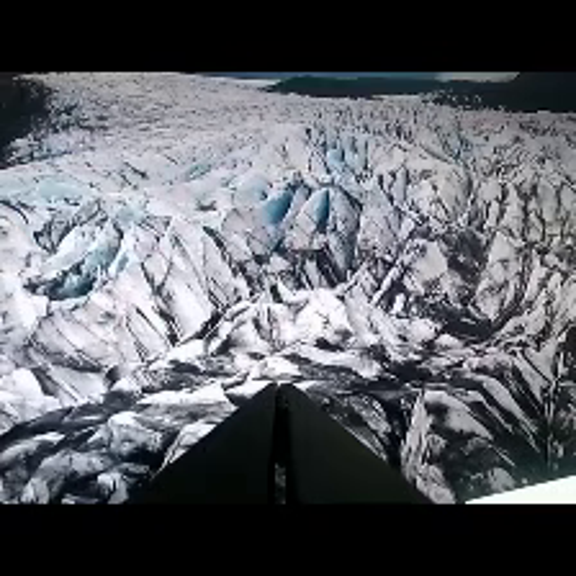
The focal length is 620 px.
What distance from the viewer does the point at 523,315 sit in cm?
68.6

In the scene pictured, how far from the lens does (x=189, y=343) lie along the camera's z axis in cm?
57.9

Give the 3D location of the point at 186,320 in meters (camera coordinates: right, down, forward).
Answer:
(-0.079, 0.020, 0.586)

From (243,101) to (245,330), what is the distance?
0.876ft

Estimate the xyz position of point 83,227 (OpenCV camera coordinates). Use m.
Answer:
(-0.178, -0.068, 0.592)

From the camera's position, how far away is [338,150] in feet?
2.295

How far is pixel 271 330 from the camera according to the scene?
603mm

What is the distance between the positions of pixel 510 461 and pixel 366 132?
394mm

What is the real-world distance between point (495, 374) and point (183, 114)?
43.2 cm

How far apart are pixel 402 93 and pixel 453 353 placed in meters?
0.328

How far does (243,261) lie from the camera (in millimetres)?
621

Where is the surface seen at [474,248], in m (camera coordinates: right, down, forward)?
(0.232, -0.057, 0.699)

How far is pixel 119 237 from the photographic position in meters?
0.598

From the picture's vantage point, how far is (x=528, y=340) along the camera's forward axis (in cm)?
67.7

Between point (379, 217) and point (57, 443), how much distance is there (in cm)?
40.0

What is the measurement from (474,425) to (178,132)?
0.433 m

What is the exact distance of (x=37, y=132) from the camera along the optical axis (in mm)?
609

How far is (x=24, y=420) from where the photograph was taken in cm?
52.3
